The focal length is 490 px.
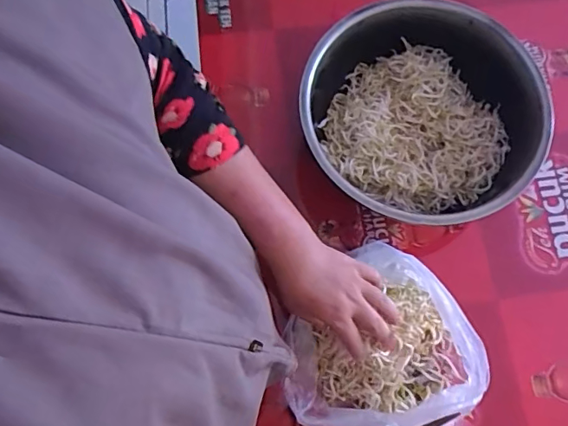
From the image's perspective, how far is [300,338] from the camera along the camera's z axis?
0.560m

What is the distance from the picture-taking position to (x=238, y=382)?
1.180 ft

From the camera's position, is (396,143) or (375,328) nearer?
(375,328)

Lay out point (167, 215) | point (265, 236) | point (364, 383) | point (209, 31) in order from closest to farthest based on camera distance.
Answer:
1. point (167, 215)
2. point (265, 236)
3. point (364, 383)
4. point (209, 31)

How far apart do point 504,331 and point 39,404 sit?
0.559 meters

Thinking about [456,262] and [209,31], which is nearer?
[456,262]

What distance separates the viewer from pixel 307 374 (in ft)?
1.871

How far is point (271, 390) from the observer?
603 mm

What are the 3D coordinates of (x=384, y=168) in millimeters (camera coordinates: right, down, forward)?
(129, -58, 627)

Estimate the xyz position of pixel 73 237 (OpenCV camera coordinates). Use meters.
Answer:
(-0.093, 0.011, 0.220)

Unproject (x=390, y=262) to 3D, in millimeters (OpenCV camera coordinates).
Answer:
(126, 59, 577)

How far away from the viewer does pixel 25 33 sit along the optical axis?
0.742ft

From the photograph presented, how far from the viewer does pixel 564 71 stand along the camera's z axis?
706 millimetres

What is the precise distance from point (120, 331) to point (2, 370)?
5.7cm

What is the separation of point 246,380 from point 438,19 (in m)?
0.507

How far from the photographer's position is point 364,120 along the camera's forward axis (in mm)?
634

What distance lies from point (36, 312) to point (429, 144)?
551 mm

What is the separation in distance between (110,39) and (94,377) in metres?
0.189

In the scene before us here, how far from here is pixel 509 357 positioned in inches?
23.69

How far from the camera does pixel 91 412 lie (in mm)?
229

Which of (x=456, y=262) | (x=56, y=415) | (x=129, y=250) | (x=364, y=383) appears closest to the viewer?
(x=56, y=415)

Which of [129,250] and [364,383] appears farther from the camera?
[364,383]

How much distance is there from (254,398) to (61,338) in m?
0.216
